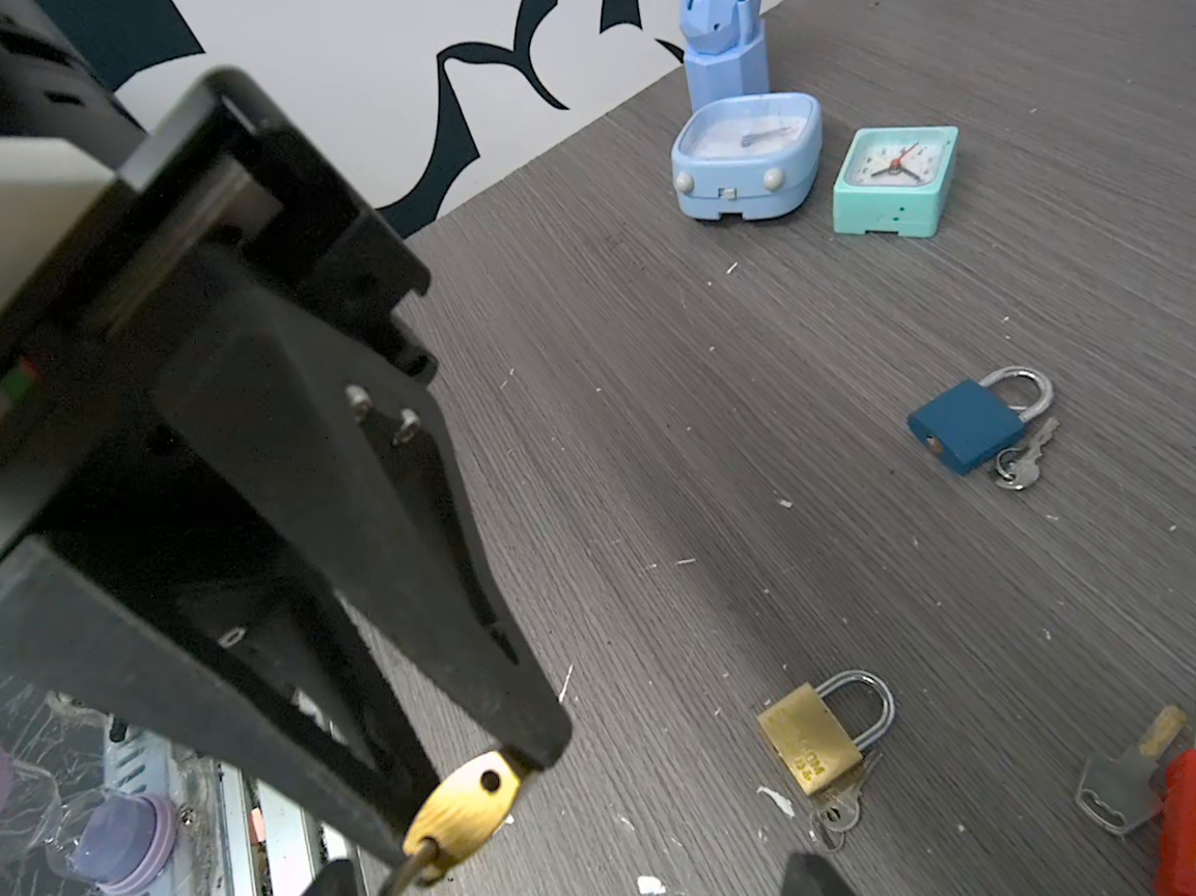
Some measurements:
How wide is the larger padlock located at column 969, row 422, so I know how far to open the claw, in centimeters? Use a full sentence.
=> The larger padlock located at column 969, row 422 is approximately 3.6 cm in width.
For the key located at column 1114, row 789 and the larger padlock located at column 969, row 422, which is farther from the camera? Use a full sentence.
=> In terms of distance to the camera, between the key located at column 1114, row 789 and the larger padlock located at column 969, row 422 the larger belongs to the larger padlock.
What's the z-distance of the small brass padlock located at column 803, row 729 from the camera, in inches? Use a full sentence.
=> The small brass padlock located at column 803, row 729 lies at roughly 11.2 in from the camera.
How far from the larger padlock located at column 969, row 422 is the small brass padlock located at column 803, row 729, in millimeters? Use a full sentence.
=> The distance of the small brass padlock located at column 803, row 729 from the larger padlock located at column 969, row 422 is about 162 mm.
